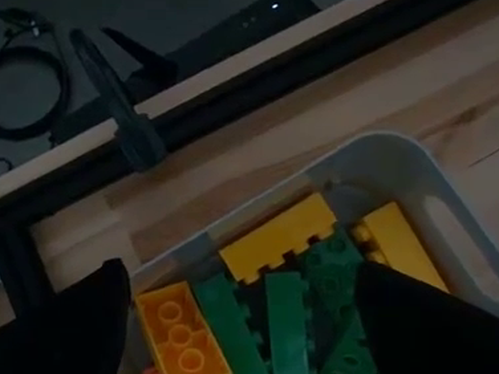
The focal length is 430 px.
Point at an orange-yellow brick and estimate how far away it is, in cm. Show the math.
Position in the image: (189, 358)
Edges: (152, 356), (212, 333)
Span in the image = sqrt((212 - 152)**2 + (356 - 333)**2) = 64 px
Actual span ~ 3.3 cm
Distance = focal length * actual span / span in the image = 430 * 3.3 / 64 = 22.2 cm
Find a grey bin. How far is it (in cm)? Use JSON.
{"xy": [381, 170], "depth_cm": 22.0}
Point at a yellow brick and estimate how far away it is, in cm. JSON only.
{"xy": [386, 236], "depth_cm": 22.4}
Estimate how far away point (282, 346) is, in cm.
22.4
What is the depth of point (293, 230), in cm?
23.2
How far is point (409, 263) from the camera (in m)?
0.220
